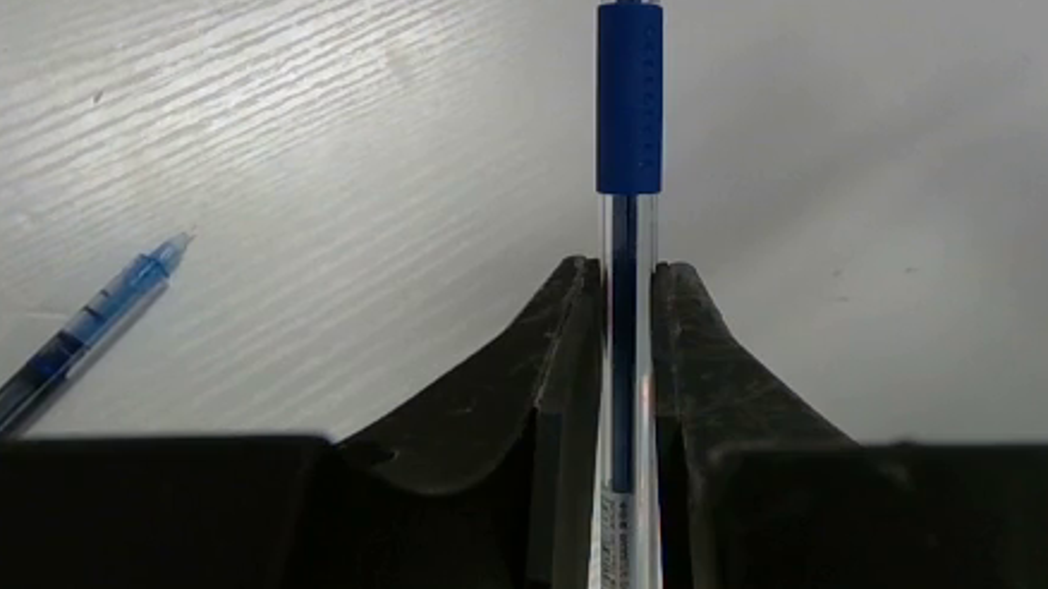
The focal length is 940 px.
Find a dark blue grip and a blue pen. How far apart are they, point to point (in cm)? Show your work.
Dark blue grip: at (628, 108), depth ~ 14.3 cm
Blue pen: at (139, 283), depth ~ 23.1 cm
Offset across the image ~ 13.0 cm
Depth offset = 23.1 - 14.3 = 8.8 cm
Straight-line distance = sqrt(offset across the image**2 + depth offset**2) = sqrt(13.0**2 + 8.8**2) = 15.7 cm
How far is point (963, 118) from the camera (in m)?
0.394
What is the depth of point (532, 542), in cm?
6.4
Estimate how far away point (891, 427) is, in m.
0.332
